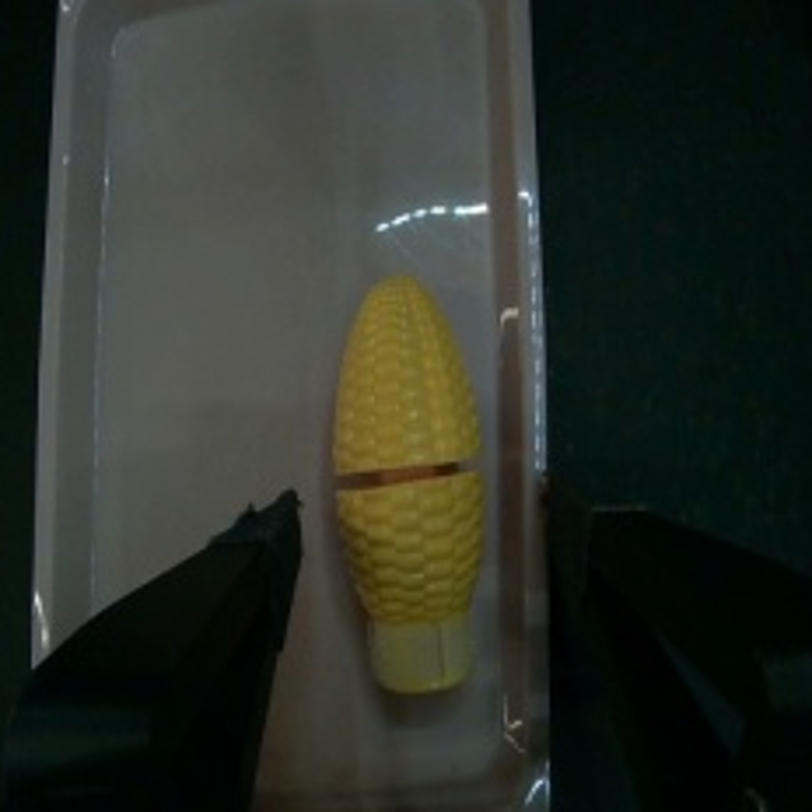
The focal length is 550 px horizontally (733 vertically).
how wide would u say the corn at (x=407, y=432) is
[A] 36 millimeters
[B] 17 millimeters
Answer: [A] 36 millimeters
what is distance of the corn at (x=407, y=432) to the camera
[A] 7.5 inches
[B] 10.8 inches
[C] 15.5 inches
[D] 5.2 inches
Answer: [D] 5.2 inches
